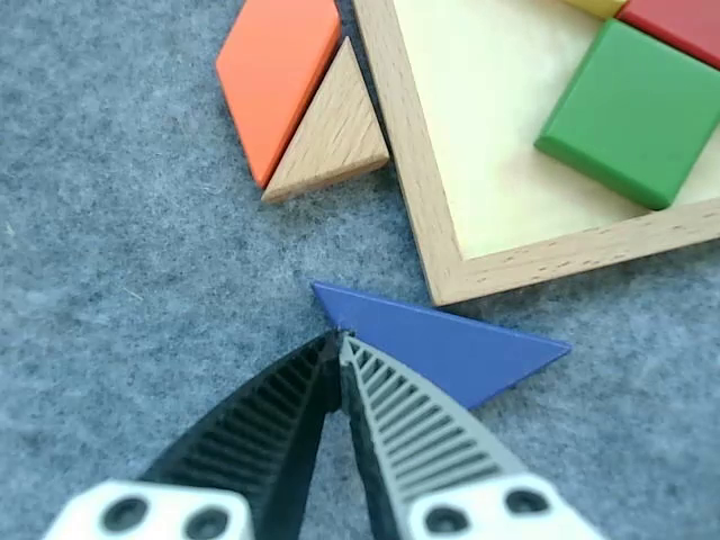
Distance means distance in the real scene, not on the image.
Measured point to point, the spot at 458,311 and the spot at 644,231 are 0.05 meters apart.
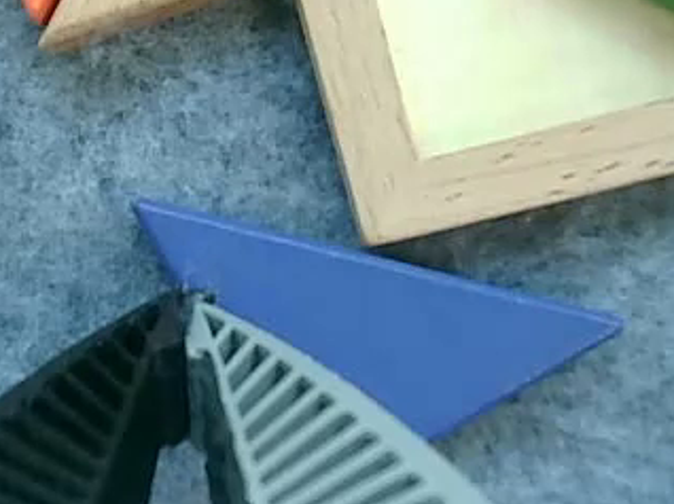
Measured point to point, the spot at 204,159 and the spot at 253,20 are 0.02 meters apart.
